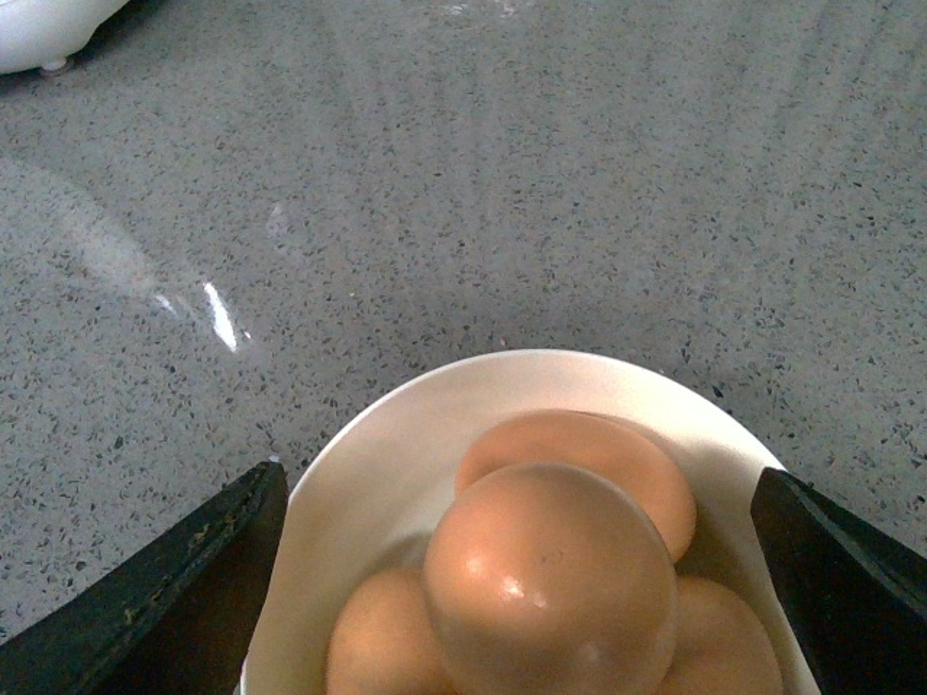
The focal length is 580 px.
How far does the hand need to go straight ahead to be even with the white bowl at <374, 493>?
I'd say 28mm.
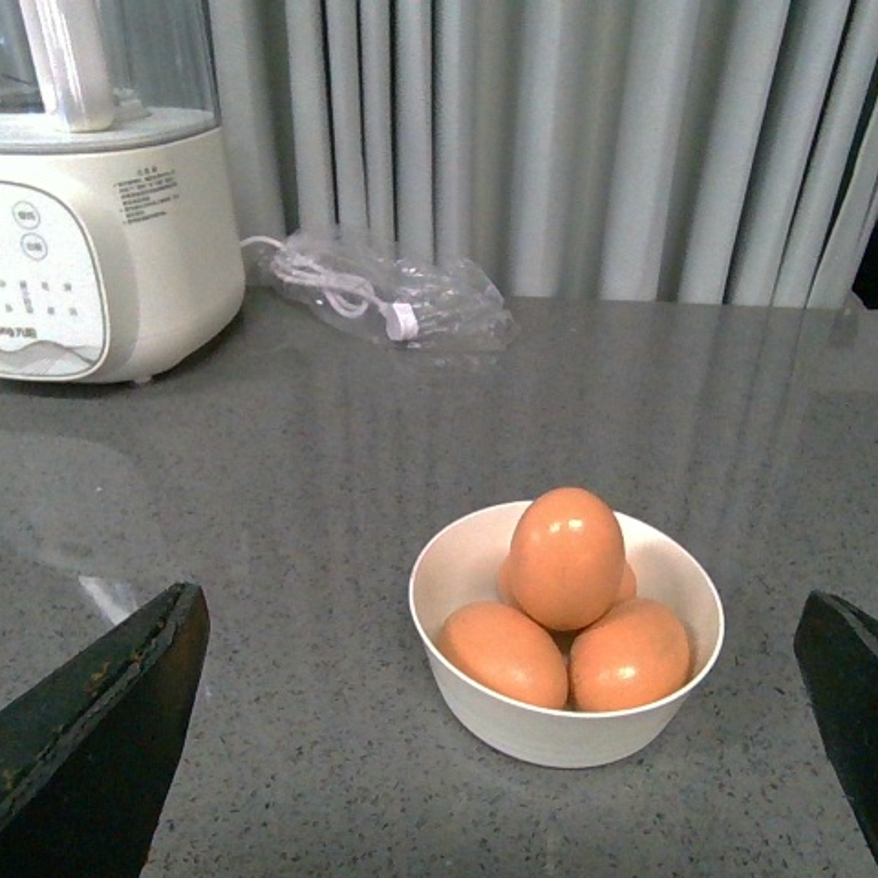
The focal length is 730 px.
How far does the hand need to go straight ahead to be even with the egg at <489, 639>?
I'd say 120mm.
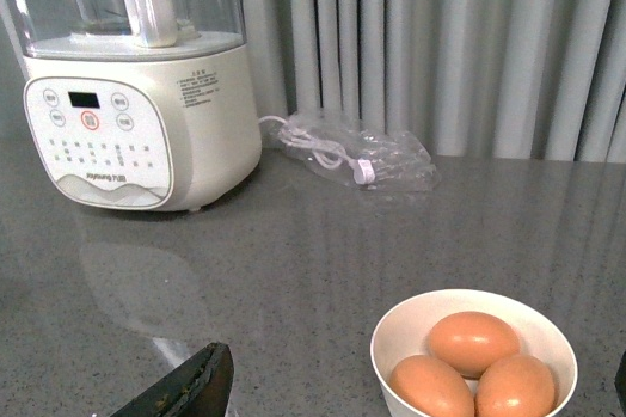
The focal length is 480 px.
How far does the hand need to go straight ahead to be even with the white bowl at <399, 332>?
I'd say 168mm.
